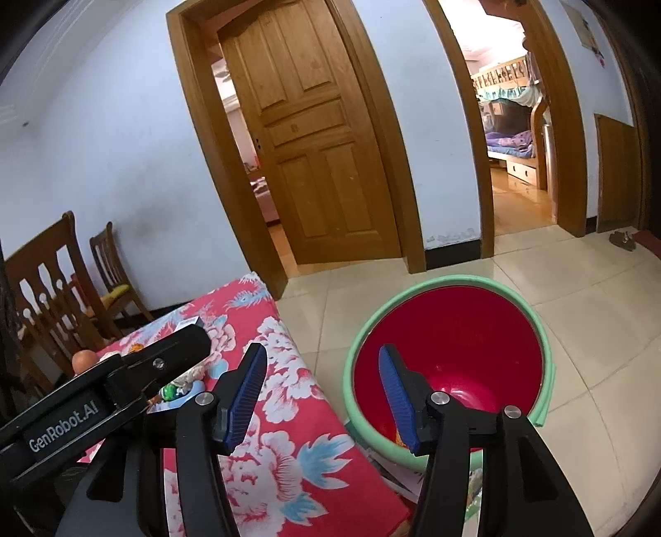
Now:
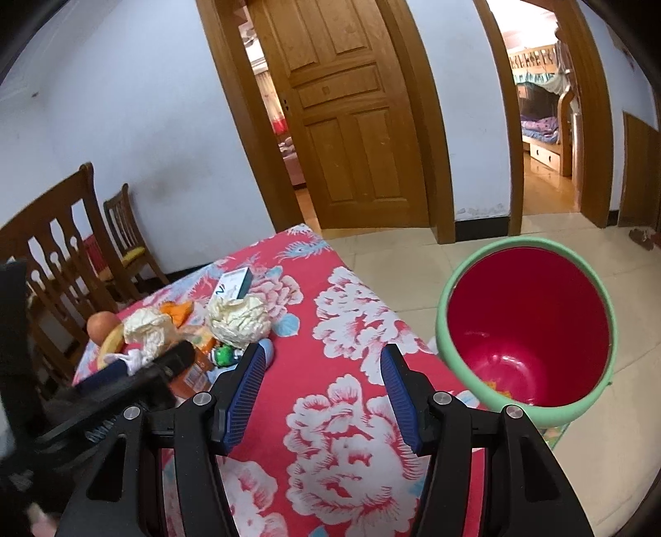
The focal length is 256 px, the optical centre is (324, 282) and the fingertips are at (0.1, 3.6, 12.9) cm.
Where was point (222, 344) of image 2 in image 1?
[168, 383]
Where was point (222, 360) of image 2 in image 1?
[168, 396]
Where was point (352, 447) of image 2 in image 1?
[245, 469]
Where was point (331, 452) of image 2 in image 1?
[230, 471]
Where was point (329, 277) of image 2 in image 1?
[258, 327]
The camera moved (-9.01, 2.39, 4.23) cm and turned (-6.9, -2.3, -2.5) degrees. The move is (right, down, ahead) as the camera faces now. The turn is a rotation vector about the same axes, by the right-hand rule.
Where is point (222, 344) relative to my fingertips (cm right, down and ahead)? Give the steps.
In image 1: (168, 383)
Lens distortion: too large to triangulate
Depth by eye: about 27.2 cm
Right of the camera: about -11.8 cm
Down from the camera: about 7.1 cm
Offset = (right, down, depth) - fingertips = (-11.8, 7.1, 27.2) - (0.1, 3.6, 12.9) = (-11.9, 3.5, 14.3) cm
Would closing now pinch that exact spot? no
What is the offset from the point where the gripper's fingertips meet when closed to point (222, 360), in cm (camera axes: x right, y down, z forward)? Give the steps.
In image 1: (168, 396)
Lens distortion: too large to triangulate
Depth by eye: about 23.9 cm
Right of the camera: about -10.5 cm
Down from the camera: about 8.0 cm
Offset = (right, down, depth) - fingertips = (-10.5, 8.0, 23.9) - (0.1, 3.6, 12.9) = (-10.6, 4.4, 11.0) cm
Would closing now pinch that exact spot? no
